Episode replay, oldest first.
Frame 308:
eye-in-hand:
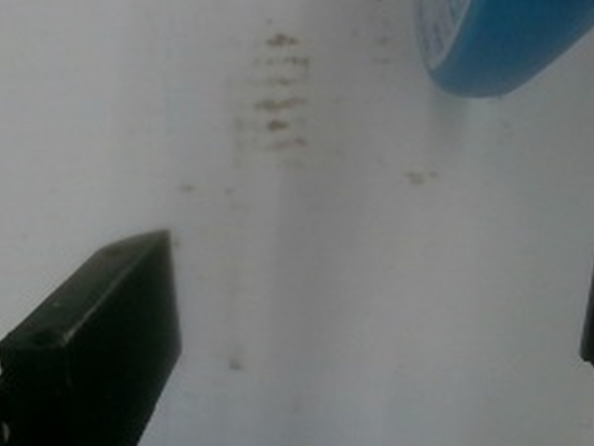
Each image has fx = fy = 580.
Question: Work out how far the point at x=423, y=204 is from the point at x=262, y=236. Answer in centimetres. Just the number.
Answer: 9.0

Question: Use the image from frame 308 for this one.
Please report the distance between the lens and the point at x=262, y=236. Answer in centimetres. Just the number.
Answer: 32.0

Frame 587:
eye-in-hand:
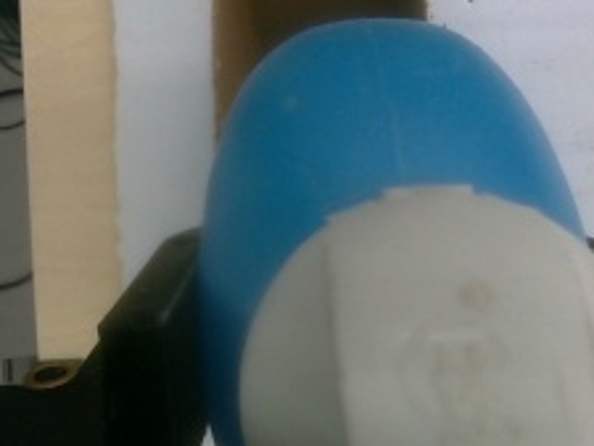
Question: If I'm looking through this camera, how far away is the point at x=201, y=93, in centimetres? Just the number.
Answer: 45.6

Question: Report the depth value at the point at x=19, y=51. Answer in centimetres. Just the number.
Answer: 125.9

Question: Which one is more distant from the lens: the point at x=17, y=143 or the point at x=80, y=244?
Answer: point at x=17, y=143

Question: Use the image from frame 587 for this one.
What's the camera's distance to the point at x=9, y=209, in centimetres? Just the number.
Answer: 124.4

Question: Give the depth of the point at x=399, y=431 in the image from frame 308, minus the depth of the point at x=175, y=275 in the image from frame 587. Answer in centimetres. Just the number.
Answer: 22.7

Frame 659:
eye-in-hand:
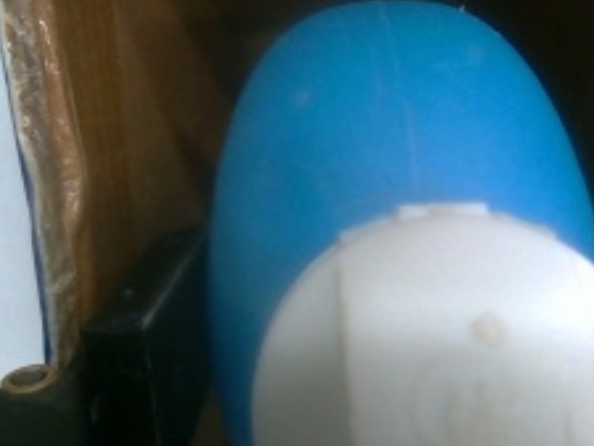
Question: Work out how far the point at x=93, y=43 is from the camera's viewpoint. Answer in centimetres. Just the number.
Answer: 9.4

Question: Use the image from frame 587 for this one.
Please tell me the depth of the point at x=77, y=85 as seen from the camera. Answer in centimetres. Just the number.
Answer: 48.3

